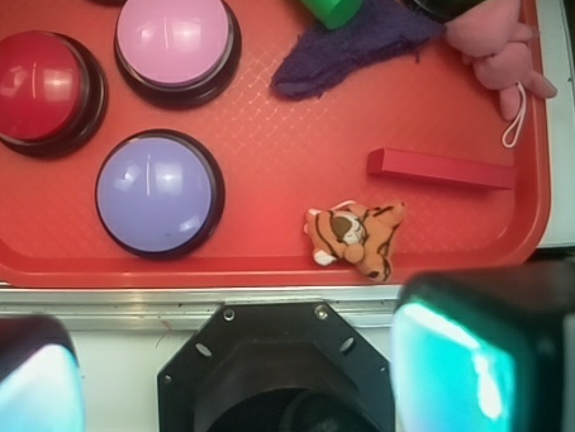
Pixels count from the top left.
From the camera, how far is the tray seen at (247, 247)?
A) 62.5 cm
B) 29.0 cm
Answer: B)
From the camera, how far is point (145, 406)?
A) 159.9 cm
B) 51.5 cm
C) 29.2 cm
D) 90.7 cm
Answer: C)
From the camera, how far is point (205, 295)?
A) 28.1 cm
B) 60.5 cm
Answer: A)
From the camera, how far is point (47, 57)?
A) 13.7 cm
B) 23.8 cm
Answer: B)
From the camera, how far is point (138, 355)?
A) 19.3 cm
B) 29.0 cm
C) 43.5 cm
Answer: B)
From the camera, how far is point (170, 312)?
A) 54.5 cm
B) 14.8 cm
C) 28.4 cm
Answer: C)
